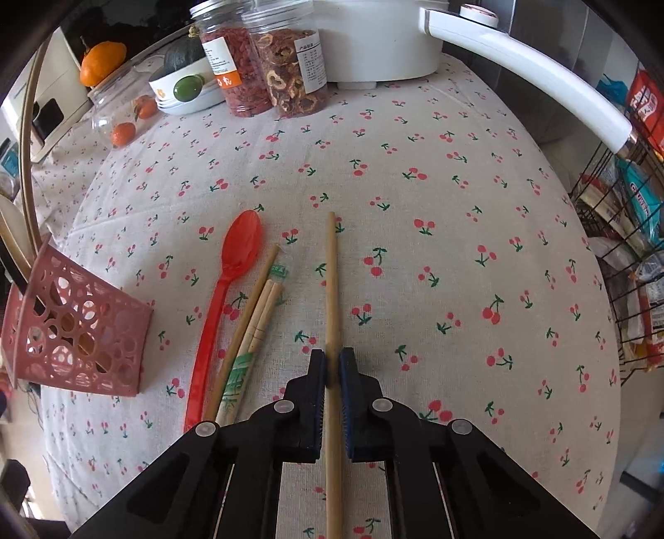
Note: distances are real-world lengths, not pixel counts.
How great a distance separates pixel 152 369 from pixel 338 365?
0.406 ft

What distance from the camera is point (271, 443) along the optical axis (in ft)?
0.201

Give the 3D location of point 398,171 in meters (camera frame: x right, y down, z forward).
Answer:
(0.046, -0.086, 0.165)

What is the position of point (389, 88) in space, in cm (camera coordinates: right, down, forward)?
(6.0, -22.3, 20.9)

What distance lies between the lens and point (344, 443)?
11.2 centimetres

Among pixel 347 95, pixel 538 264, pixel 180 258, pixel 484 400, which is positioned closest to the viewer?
pixel 484 400

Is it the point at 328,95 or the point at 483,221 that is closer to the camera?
the point at 483,221

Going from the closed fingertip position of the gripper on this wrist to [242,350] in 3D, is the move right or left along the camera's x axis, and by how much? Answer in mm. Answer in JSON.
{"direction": "left", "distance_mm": 49}

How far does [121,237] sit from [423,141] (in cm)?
28.4

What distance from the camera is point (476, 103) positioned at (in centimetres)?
19.3

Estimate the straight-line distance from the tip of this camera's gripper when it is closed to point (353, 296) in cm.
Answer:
3.6

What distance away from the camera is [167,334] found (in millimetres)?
141

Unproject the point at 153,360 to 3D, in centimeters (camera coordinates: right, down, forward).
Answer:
(-12.1, 4.6, 13.6)

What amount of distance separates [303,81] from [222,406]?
9.79 inches

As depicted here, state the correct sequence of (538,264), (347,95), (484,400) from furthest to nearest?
1. (347,95)
2. (538,264)
3. (484,400)

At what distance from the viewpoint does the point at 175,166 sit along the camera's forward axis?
198 millimetres

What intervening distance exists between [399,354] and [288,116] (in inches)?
9.01

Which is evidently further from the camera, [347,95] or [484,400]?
[347,95]

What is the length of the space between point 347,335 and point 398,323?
0.027 m

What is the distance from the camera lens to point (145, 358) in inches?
5.38

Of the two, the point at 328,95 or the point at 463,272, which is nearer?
the point at 463,272

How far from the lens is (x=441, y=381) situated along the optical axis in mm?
117

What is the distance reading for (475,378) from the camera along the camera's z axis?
0.377 ft

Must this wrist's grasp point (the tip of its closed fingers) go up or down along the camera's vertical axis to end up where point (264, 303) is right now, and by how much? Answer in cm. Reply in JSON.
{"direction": "up", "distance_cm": 3.0}

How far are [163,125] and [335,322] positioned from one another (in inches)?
14.27

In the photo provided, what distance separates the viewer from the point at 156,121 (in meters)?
0.250

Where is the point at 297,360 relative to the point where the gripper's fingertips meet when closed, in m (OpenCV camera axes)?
(-0.020, -0.001, 0.000)
